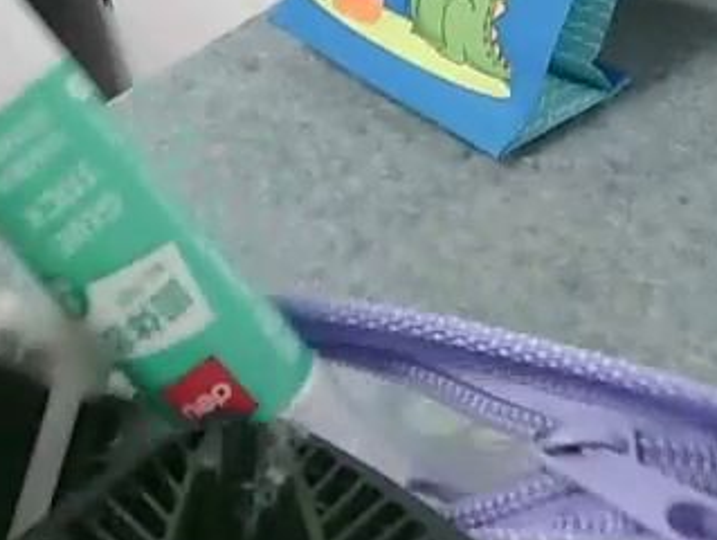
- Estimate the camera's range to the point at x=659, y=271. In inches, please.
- Its depth is about 15 in.
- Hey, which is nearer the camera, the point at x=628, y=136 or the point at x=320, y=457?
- Looks like the point at x=320, y=457.
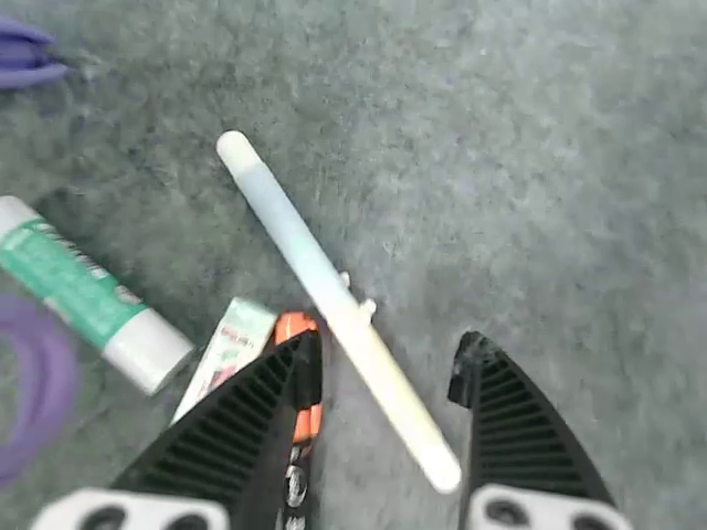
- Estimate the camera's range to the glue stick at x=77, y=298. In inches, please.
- Its depth is about 6 in.
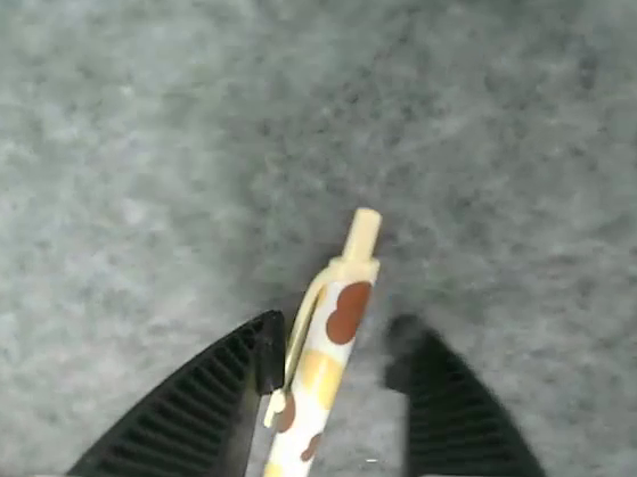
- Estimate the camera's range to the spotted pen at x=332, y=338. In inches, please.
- Its depth is about 5 in.
